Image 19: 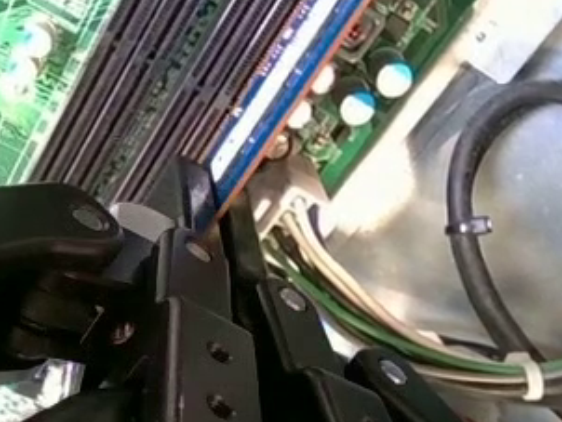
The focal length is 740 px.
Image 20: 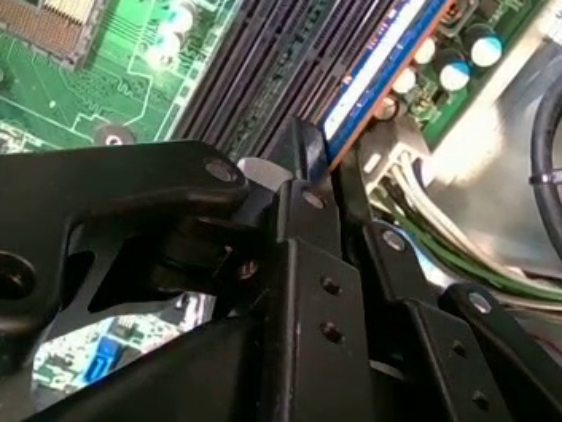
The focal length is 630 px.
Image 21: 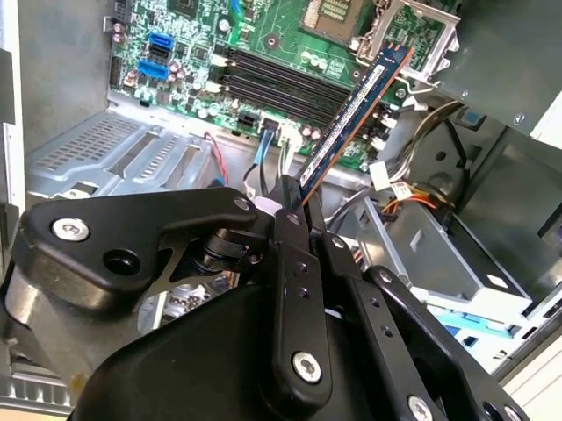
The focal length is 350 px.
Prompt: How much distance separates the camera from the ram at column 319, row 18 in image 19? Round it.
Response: 0.15m.

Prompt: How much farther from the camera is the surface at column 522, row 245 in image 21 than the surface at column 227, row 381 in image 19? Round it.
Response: 0.19m.

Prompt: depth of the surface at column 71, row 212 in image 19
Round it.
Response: 0.11m.

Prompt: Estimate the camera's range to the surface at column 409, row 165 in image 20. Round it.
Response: 0.16m.

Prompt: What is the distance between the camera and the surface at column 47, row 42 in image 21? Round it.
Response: 0.20m.

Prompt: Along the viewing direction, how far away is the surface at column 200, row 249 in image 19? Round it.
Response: 0.12m.

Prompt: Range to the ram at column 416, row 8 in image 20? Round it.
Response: 0.14m.

